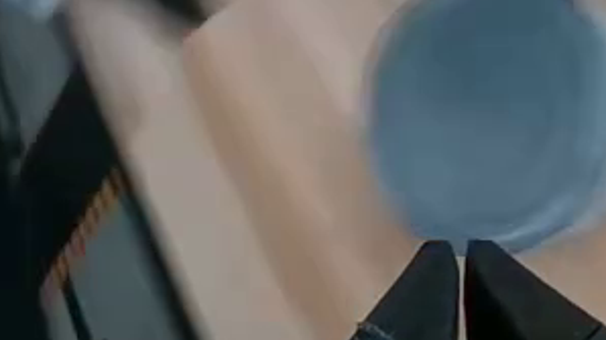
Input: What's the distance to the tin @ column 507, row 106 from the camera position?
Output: I'd say 17.9 cm.
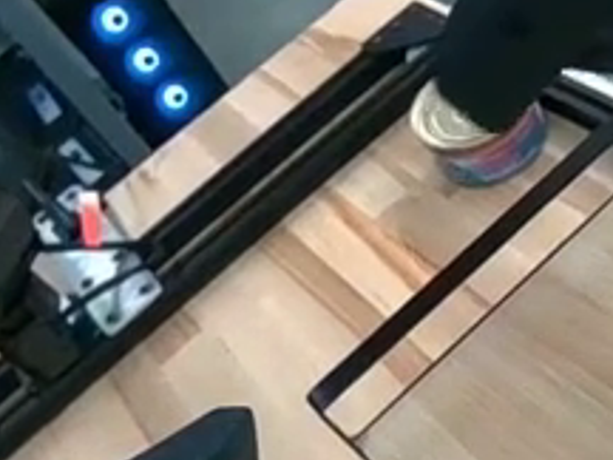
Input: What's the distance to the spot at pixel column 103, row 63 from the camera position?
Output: I'd say 231.1 cm.
